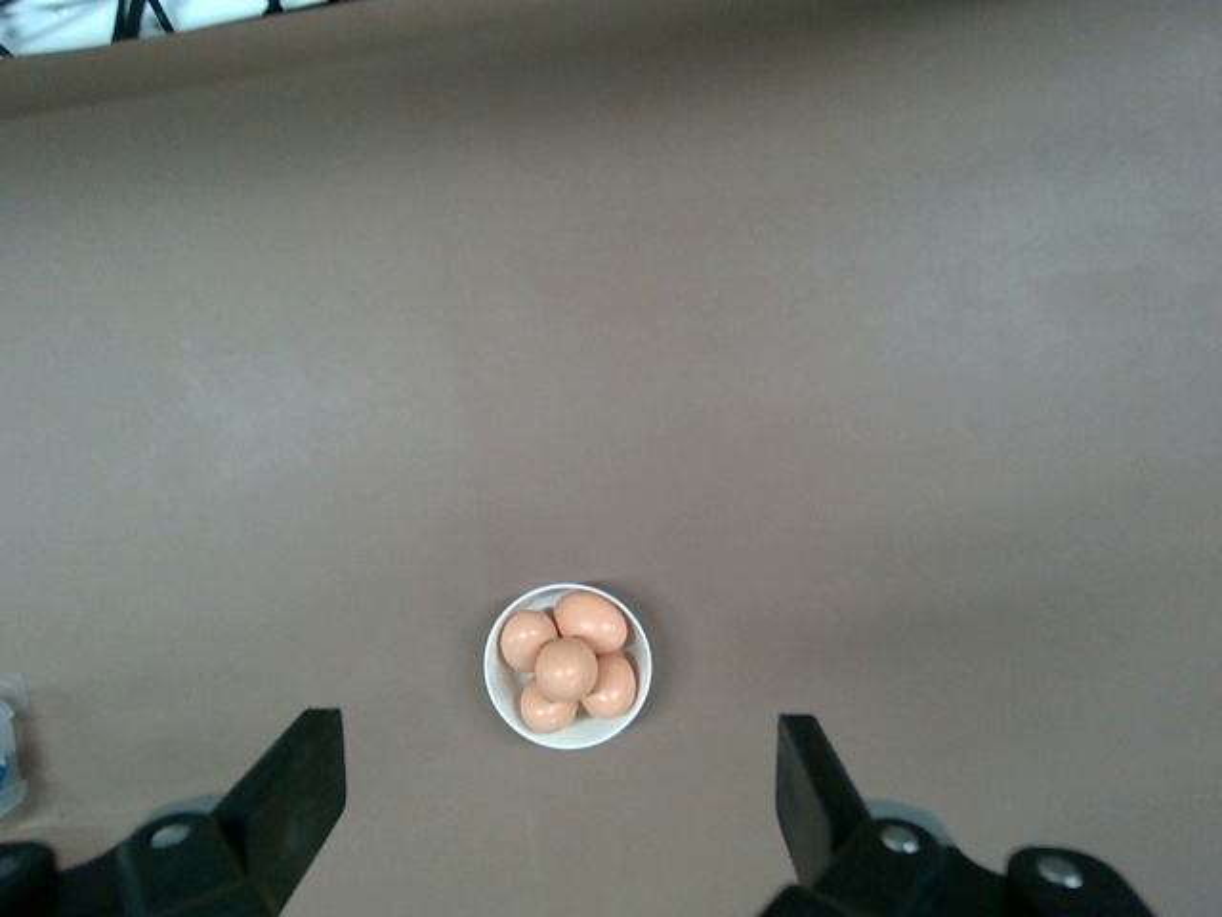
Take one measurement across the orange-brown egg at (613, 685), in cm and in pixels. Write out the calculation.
Actual size ≈ 4.3 cm
Opposite edges: (602, 716), (624, 657)
Size in pixels = √((624 − 602)² + (716 − 657)²) = 63 px
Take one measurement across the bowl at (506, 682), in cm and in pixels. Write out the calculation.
Actual size ≈ 12.0 cm
Opposite edges: (484, 666), (650, 666)
Size in pixels = 650 − 484 = 166 px
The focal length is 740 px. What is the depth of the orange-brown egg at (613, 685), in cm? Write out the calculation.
Distance = focal length × actual size ÷ size in pixels = 740 × 4.3 ÷ 63 = 50.5 cm
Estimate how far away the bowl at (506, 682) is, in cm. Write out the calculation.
Distance = focal length × actual size ÷ size in pixels = 740 × 12.0 ÷ 166 = 53.5 cm
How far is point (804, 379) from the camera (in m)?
0.56
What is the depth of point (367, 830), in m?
0.58
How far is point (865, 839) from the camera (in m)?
0.10
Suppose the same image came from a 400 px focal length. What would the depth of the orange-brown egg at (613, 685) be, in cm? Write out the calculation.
Distance = focal length × actual size ÷ size in pixels = 400 × 4.3 ÷ 63 = 27.3 cm
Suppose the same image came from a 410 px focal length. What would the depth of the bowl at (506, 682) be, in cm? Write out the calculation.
Distance = focal length × actual size ÷ size in pixels = 410 × 12.0 ÷ 166 = 29.6 cm
